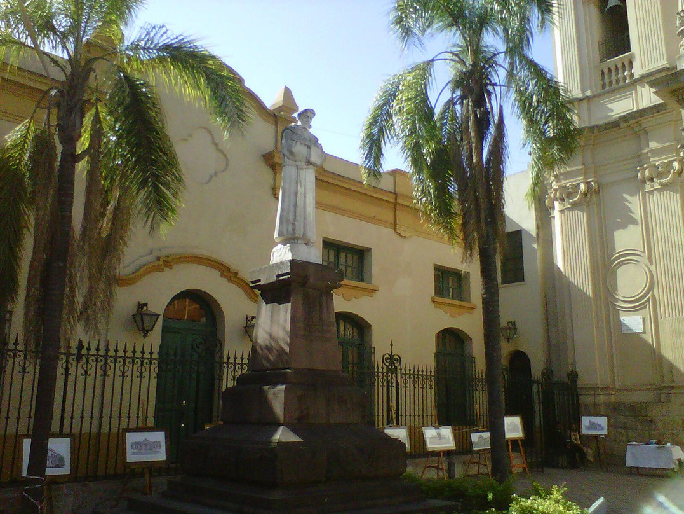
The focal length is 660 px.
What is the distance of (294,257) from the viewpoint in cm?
805

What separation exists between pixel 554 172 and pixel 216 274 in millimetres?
7502

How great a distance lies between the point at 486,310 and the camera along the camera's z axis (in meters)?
11.1

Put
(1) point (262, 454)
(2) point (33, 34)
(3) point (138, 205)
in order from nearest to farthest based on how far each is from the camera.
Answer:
(1) point (262, 454) < (2) point (33, 34) < (3) point (138, 205)

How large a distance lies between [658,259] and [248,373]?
11.6m

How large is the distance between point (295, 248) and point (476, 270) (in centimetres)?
1267

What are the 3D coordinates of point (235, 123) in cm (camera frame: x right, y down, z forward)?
(-152, -190, 948)

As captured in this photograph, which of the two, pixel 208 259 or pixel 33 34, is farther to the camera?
pixel 208 259

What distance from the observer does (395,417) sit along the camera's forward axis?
15.0m

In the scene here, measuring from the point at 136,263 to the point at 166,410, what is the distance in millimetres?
2811

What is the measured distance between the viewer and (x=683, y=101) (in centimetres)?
1263

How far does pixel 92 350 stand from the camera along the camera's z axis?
469 inches

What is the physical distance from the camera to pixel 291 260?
7.74m

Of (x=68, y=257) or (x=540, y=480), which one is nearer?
(x=68, y=257)

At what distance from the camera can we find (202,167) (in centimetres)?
1397

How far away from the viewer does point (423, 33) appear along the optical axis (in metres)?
11.8

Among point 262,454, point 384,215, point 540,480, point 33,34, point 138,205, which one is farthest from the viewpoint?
point 384,215

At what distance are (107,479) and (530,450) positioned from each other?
36.2ft

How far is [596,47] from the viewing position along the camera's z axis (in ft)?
58.6

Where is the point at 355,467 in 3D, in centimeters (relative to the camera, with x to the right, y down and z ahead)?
(15, 226, 714)

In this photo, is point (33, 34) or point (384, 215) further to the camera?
point (384, 215)

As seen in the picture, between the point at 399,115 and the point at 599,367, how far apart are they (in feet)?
27.9

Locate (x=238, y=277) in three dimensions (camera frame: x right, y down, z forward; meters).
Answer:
(-2.17, 0.42, 13.94)
